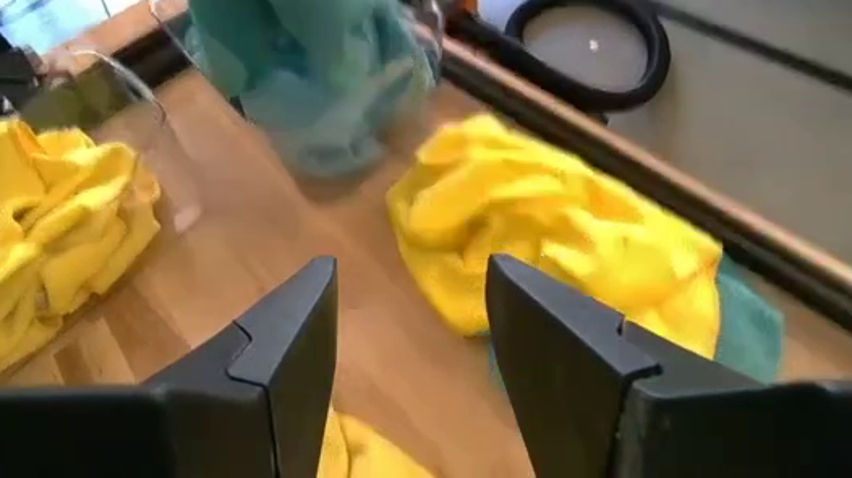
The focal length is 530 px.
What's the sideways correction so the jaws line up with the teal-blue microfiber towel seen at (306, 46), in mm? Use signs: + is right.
-56

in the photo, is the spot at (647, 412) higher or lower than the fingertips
lower

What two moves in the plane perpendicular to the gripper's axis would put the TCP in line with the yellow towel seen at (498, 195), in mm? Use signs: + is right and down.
[+76, +75]

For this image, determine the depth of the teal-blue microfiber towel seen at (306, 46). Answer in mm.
377

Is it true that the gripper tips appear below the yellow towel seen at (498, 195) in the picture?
yes

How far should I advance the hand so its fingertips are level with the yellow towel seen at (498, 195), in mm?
236

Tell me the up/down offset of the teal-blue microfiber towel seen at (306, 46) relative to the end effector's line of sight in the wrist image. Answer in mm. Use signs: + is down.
-18

